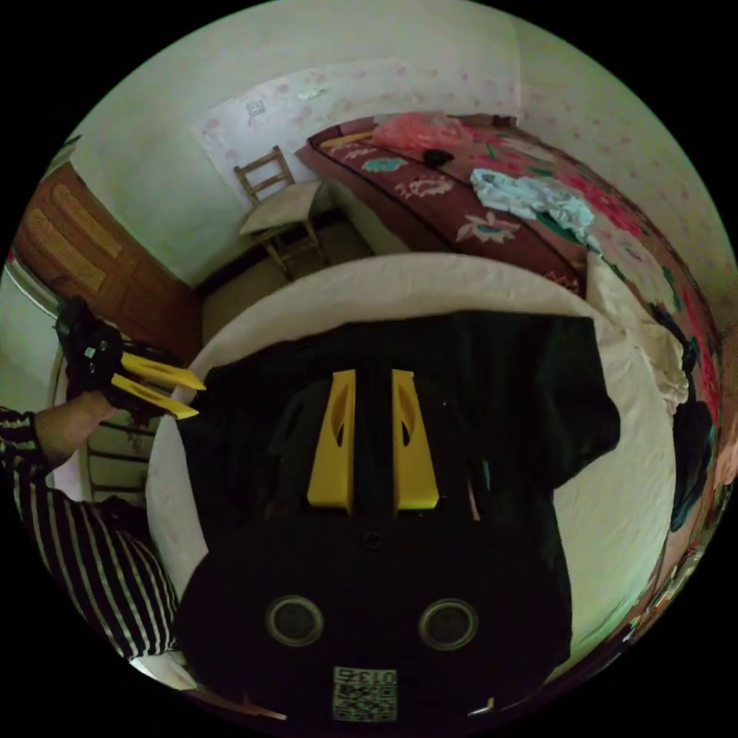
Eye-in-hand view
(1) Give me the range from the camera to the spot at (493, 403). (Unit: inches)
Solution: 8.1 inches, roughly.
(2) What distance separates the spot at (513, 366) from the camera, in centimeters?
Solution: Roughly 21.5 centimeters.
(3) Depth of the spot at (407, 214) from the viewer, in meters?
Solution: 0.492 meters, roughly.
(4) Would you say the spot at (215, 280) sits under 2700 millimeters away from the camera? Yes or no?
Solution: yes
